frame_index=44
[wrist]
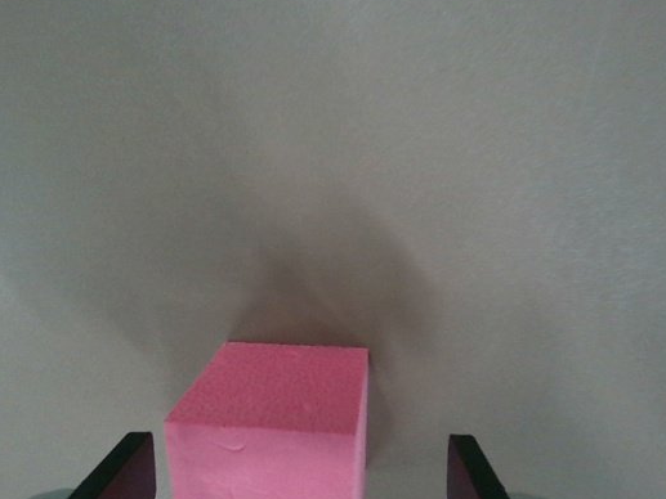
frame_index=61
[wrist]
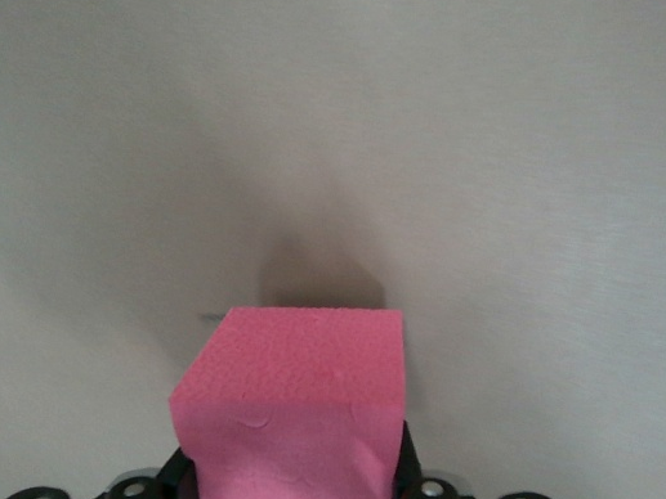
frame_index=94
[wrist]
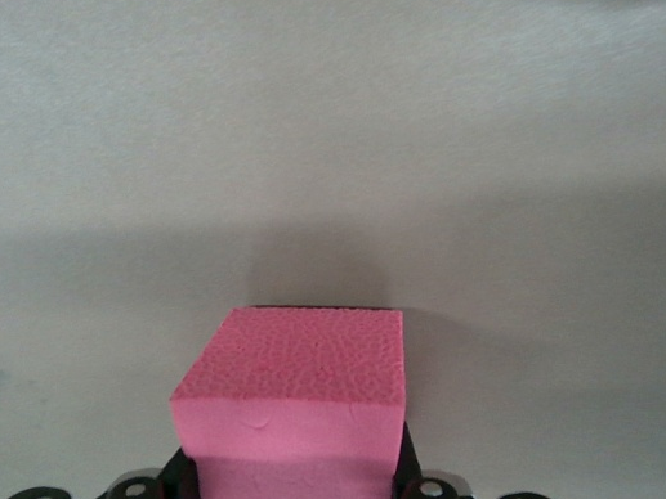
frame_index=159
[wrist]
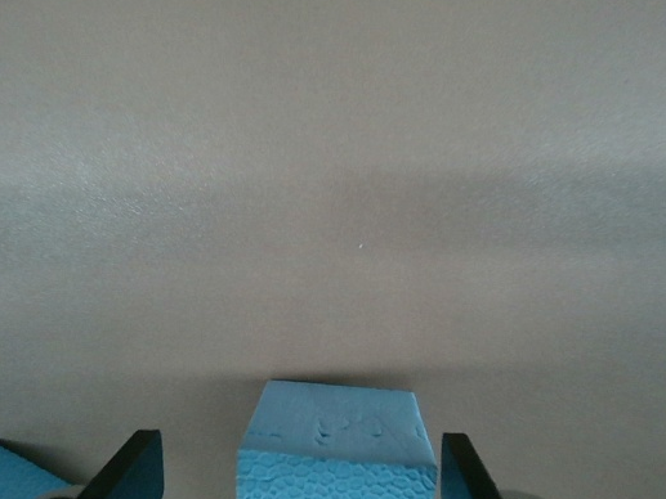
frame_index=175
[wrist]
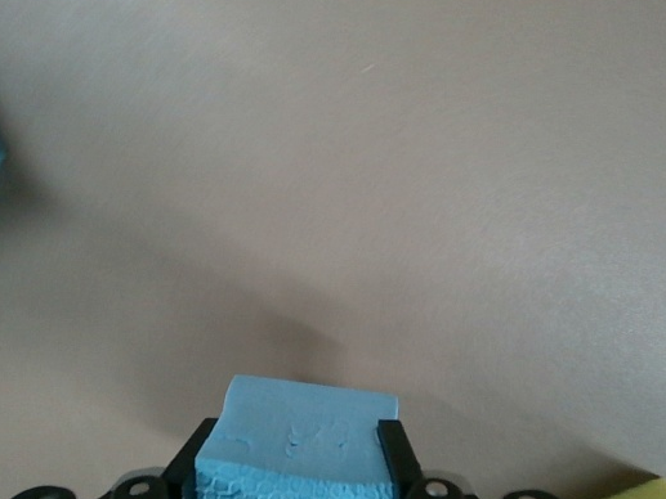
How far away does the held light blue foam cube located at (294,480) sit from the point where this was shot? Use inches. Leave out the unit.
4.8

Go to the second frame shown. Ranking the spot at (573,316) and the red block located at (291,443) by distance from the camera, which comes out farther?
spot at (573,316)

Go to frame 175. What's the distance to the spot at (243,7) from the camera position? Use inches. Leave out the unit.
8.0

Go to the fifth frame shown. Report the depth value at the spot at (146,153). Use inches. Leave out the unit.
8.3

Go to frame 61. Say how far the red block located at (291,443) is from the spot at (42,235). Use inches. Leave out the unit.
5.2

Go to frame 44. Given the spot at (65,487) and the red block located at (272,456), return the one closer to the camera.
red block located at (272,456)

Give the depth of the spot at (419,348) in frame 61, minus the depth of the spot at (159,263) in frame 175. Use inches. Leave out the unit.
-1.3

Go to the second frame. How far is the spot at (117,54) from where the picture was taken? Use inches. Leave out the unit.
6.6

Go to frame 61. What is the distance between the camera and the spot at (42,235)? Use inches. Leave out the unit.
7.4

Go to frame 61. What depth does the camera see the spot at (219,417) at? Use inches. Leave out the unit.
4.8

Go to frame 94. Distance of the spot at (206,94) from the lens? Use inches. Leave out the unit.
6.5

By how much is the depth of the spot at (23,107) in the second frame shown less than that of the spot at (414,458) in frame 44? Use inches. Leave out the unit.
1.2

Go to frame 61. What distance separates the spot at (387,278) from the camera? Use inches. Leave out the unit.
7.0

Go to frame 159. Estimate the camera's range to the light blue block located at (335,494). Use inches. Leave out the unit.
5.6

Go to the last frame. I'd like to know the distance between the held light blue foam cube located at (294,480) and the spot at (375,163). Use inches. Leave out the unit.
5.2

